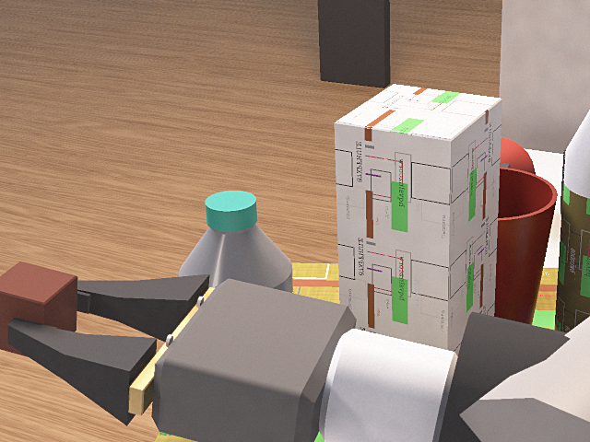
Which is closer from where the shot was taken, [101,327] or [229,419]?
[229,419]

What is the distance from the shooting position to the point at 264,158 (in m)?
3.44

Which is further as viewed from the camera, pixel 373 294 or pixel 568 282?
pixel 568 282

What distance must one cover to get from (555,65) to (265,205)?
2028mm

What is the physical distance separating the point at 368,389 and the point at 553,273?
48.8 cm

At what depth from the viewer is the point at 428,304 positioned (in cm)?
64.4

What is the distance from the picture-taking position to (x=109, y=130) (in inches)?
146.96

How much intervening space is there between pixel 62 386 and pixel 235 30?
2777 mm

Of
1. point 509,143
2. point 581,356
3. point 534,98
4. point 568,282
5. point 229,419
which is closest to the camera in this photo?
point 581,356

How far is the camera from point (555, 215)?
0.96m

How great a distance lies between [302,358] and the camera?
0.42 metres

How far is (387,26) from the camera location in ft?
12.93

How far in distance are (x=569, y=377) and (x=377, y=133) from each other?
26.8 centimetres

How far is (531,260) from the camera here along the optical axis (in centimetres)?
72.1

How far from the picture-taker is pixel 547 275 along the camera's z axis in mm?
864

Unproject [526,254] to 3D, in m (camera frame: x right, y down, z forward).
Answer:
(0.149, 0.022, 0.716)

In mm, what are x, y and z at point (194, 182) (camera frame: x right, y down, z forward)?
(-295, -113, 3284)

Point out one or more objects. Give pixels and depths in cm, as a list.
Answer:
- box (418,212): 62.3 cm
